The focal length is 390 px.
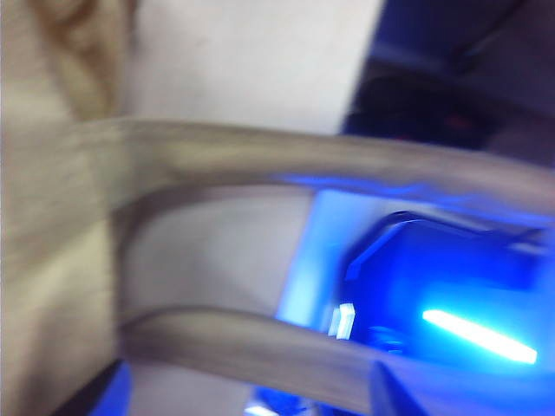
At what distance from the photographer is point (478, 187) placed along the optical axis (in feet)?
0.43

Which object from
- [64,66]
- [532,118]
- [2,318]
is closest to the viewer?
[2,318]

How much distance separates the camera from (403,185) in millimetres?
138

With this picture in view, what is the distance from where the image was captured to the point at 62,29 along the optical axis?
13.8cm

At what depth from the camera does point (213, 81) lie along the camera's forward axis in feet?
0.54

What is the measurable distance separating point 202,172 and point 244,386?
0.09 m

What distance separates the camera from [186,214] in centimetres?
16.0

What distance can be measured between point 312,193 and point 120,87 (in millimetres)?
91

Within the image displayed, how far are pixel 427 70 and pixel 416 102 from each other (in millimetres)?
83

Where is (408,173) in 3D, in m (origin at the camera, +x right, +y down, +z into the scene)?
(0.043, -0.012, 0.136)

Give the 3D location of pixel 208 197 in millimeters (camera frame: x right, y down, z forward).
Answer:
(-31, -5, 160)

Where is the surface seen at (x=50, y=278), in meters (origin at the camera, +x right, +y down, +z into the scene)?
(-0.070, 0.021, 0.118)

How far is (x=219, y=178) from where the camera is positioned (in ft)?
0.48

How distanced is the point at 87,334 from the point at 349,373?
89mm

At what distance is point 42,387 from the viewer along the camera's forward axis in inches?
4.54

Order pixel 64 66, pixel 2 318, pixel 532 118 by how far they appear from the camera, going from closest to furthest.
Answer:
pixel 2 318, pixel 64 66, pixel 532 118

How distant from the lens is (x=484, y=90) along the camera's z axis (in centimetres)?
86.7

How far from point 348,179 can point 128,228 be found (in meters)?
0.09

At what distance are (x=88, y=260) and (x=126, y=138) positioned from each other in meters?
0.04

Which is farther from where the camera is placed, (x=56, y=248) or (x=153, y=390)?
(x=153, y=390)

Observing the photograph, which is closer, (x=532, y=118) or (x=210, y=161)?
(x=210, y=161)

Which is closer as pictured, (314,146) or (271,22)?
(314,146)

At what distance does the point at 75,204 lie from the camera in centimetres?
12.1
